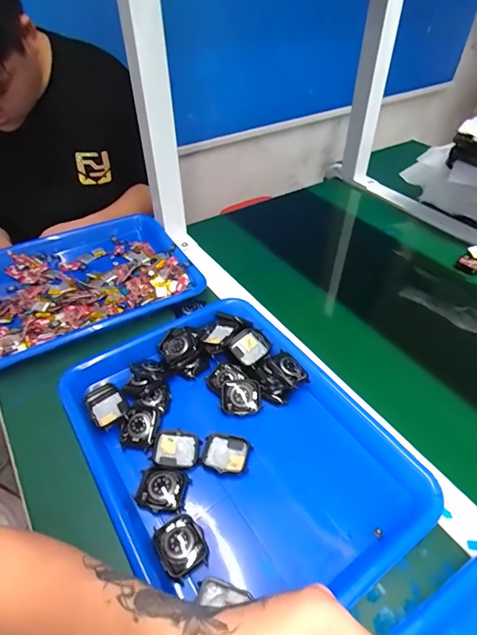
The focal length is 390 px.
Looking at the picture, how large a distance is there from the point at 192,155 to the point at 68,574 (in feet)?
3.541

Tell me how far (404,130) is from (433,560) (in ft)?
5.863

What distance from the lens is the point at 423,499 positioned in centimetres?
33.3

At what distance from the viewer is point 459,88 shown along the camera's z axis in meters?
1.625

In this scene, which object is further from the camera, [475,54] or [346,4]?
[475,54]

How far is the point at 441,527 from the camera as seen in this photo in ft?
1.117

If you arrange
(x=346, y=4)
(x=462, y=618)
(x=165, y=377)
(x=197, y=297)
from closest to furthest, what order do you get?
(x=462, y=618)
(x=165, y=377)
(x=197, y=297)
(x=346, y=4)

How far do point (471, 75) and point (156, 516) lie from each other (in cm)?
199.3

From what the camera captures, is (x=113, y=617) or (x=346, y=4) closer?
(x=113, y=617)

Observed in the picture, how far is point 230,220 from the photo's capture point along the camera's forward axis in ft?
2.505

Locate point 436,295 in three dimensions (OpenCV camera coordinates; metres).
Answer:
(0.398, -0.044, 0.780)

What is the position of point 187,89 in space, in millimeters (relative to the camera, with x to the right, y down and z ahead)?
(-134, -604, 1028)

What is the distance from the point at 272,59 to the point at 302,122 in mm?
197

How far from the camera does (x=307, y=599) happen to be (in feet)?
0.699

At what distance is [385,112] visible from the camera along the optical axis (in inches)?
62.95

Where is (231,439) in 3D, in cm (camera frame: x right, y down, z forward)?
(-0.7, 12.3, 38.9)

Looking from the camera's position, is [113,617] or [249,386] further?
[249,386]

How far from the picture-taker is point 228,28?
38.35 inches

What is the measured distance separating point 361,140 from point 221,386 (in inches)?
23.47

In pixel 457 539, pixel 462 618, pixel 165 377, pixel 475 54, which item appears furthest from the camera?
pixel 475 54

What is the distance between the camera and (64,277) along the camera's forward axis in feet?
1.907

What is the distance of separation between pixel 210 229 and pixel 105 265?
239 mm

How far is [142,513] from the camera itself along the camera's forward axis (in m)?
0.343
